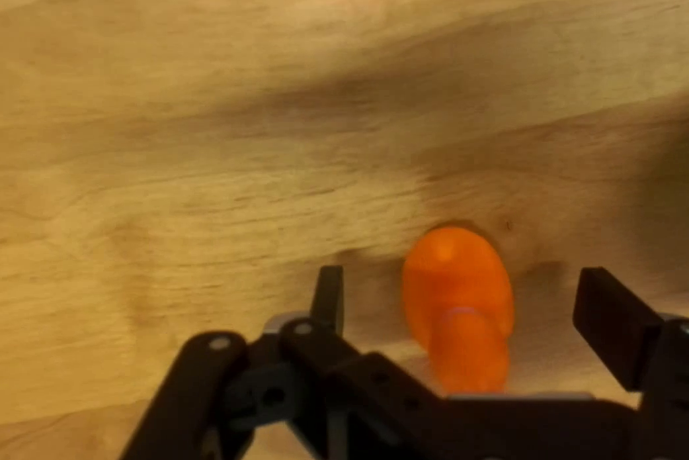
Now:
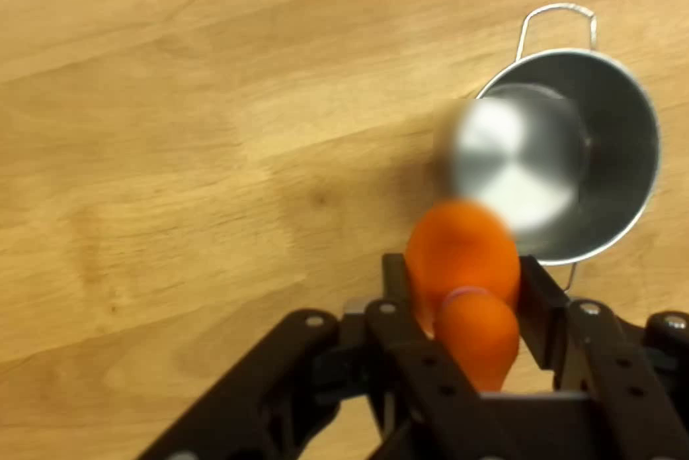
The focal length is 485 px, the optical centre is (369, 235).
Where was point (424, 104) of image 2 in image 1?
out of view
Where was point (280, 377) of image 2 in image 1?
on the gripper
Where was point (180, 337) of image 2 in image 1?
hidden
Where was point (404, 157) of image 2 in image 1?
[664, 160]
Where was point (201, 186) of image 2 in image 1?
[311, 194]
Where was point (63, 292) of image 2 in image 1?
[104, 336]
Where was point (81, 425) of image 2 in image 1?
out of view
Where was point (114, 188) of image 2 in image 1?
[174, 191]
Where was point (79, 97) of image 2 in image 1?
[116, 40]
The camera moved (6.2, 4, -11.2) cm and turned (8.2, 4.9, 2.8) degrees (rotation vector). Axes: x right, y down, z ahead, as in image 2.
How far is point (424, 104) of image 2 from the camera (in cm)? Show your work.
In image 1: out of view, so can't triangulate
Depth by eye ≈ 27.7 cm
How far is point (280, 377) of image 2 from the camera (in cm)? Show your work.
In image 1: it moves with the camera, so can't triangulate
Depth by eye ≈ 9.8 cm
